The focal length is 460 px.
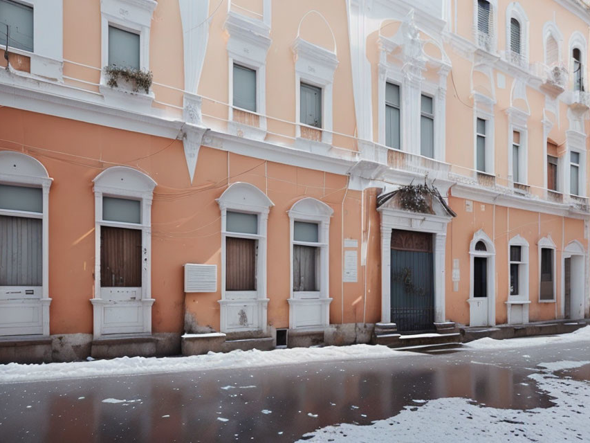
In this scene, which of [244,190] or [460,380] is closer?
[460,380]

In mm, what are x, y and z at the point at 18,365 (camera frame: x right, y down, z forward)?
(-4392, 2289, 7305)

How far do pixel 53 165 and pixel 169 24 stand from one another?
369 cm

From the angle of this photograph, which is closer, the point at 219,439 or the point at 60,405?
the point at 219,439

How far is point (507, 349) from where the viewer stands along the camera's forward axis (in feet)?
39.9

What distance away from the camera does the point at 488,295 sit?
15.2 m

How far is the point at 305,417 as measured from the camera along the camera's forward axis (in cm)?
575

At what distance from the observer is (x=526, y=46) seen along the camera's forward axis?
16.8 m

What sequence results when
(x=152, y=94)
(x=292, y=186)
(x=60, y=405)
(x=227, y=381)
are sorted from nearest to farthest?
(x=60, y=405) → (x=227, y=381) → (x=152, y=94) → (x=292, y=186)

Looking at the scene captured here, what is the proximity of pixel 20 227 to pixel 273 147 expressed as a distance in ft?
17.3

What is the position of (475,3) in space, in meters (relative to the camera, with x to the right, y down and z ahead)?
(5.97, -7.20, 15.14)

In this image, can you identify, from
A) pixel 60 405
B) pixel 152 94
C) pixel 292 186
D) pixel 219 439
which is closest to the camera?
pixel 219 439

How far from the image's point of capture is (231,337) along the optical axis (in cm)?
977

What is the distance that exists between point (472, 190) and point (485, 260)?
257 cm

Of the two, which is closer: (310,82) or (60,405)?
(60,405)

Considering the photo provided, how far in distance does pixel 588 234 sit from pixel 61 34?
789 inches

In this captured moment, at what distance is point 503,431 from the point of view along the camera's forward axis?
5.35 m

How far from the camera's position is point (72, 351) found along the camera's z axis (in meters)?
8.07

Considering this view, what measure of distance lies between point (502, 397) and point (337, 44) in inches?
353

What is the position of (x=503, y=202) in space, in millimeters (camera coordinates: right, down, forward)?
(7220, -658, 15813)

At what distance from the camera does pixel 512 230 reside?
16100 mm

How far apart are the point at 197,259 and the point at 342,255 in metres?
3.92

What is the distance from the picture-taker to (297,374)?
26.9 ft
